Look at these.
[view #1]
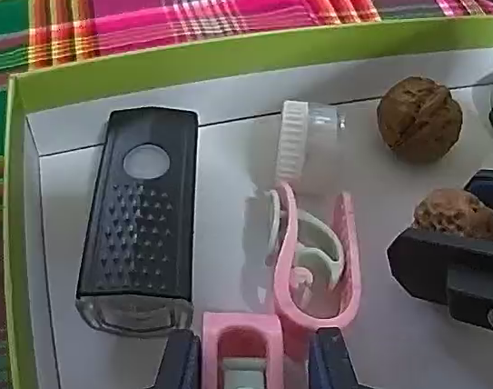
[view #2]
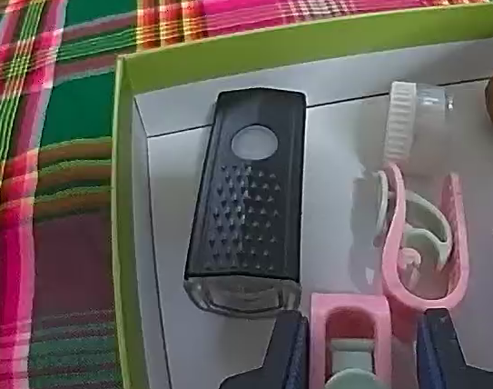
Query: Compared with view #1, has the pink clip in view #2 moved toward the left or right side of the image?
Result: right
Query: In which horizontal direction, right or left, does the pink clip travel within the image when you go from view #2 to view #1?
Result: left
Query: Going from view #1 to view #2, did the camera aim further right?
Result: no
